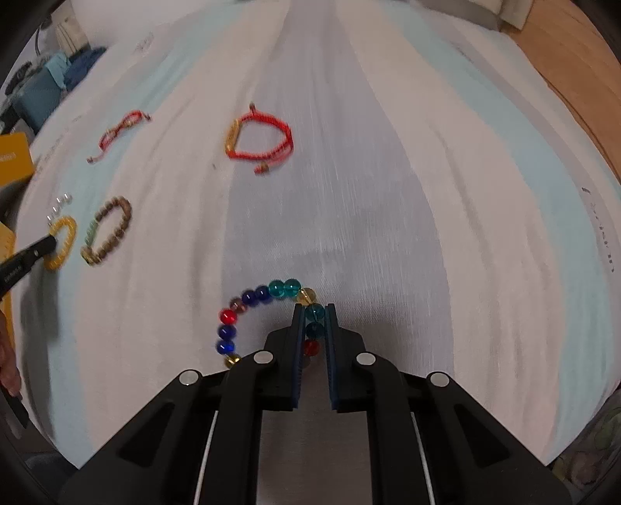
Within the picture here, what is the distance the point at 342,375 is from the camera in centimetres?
7.4

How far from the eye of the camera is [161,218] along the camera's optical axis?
15.5cm

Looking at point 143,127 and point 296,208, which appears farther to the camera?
point 143,127

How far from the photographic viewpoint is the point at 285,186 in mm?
166

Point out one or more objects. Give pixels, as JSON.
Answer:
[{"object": "yellow bracelet", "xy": [69, 241]}, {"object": "multicolour glass bead bracelet", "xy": [248, 300]}]

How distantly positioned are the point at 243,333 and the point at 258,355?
0.057m

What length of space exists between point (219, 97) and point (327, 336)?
0.278 metres

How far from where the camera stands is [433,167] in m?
0.179

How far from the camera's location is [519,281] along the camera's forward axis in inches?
5.57

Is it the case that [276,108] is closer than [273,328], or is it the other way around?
[273,328]

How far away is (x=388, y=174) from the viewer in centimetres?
17.3

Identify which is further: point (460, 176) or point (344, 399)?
point (460, 176)

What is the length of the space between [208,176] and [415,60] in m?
0.407

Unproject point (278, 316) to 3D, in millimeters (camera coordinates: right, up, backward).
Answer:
(-22, -37, -135)

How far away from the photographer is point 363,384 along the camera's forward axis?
71mm

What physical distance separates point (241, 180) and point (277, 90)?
14.3cm

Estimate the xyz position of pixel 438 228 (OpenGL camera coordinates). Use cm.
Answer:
(8.8, 1.8, -15.7)

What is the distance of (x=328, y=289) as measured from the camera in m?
0.141
